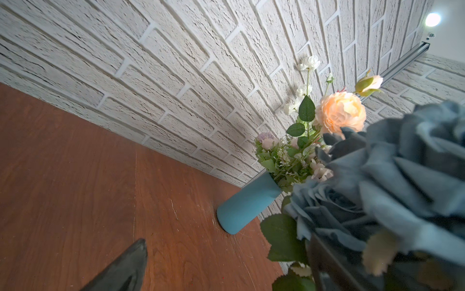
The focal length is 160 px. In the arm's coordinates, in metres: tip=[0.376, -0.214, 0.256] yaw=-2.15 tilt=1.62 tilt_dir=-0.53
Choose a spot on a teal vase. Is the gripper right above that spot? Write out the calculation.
Teal vase: at (248, 204)
Going straight down, the gripper lands: below the picture
Offset right in the picture ≈ 0.215 m
Offset up in the picture ≈ 0.326 m
Picture right, in the arm's axes = (cos(yaw), sin(yaw)) = (cos(-2.15), sin(-2.15)) = (-0.547, -0.837)
Picture up, in the arm's axes = (-sin(yaw), cos(yaw)) = (0.837, -0.547)
Move = offset right × picture right + offset up × picture up = 0.215 × (-0.547, -0.837) + 0.326 × (0.837, -0.547) = (0.155, -0.358) m
Target = tip + move = (0.376, -0.214) + (0.155, -0.358) = (0.531, -0.572) m
Length of the move = √(0.155² + (-0.358)²) = 0.390 m
Lined up (within 0.02 m)? 0.390 ≥ 0.02, so no
